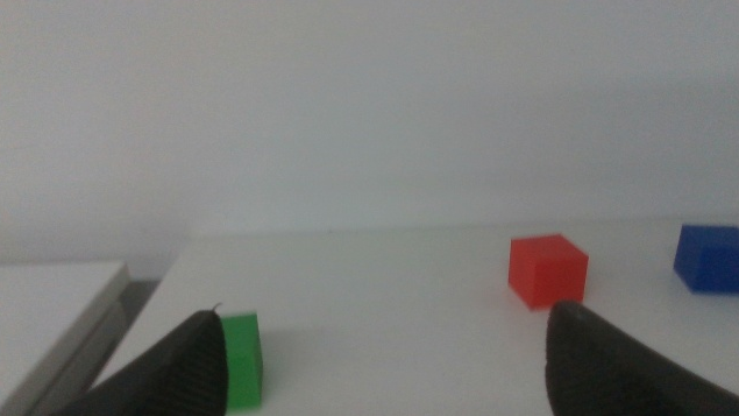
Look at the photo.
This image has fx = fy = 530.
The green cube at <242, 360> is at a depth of 35.4 centimeters.
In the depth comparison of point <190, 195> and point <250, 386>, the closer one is point <250, 386>.
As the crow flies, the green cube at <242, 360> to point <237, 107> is 33.6 centimeters.
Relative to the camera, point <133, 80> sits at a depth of 58.9 centimeters.
